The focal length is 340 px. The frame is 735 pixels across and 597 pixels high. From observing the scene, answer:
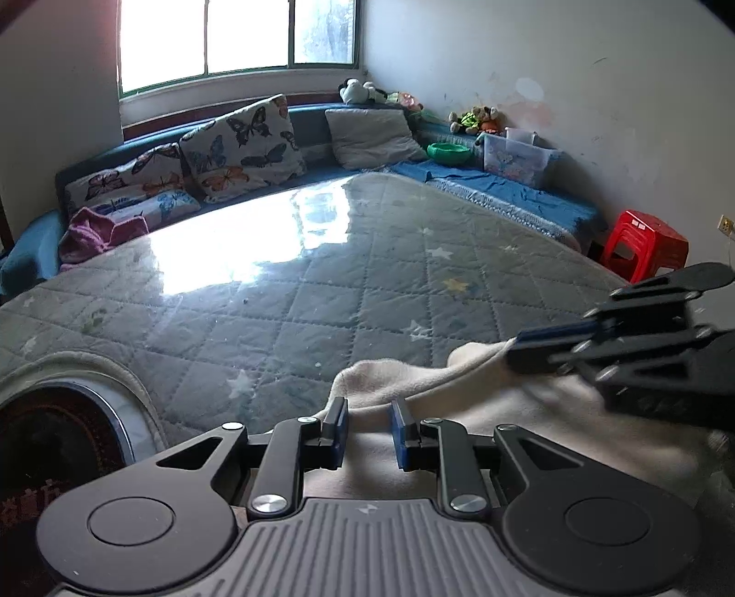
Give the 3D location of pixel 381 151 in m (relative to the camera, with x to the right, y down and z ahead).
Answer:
(0.073, -1.010, 1.848)

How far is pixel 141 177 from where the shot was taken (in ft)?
3.954

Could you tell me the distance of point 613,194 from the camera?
143.6cm

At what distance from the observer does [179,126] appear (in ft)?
4.863

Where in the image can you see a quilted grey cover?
(321, 285)

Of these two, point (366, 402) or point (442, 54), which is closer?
point (366, 402)

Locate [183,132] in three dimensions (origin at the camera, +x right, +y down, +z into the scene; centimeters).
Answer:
(-93.9, -95.7, 133.5)

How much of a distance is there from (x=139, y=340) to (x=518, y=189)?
5.852ft

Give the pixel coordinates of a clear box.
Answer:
(514, 158)

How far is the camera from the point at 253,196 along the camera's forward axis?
1451 millimetres

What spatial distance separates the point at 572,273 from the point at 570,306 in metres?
0.073

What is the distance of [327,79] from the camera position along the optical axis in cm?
227.9

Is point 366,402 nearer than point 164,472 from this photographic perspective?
No

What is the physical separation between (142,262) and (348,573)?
40.3 centimetres

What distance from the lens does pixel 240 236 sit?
1.224ft

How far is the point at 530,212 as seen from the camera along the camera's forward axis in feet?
4.381

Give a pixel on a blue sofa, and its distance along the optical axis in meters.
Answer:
(505, 188), 1.561 meters

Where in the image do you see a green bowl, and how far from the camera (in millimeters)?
(448, 152), 1781 millimeters

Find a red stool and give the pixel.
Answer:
[643, 243]

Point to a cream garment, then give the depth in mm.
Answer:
[483, 404], 167 mm

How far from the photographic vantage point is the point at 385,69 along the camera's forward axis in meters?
2.240

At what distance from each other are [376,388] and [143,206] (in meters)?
1.476

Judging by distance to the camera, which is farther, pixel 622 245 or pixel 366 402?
pixel 622 245
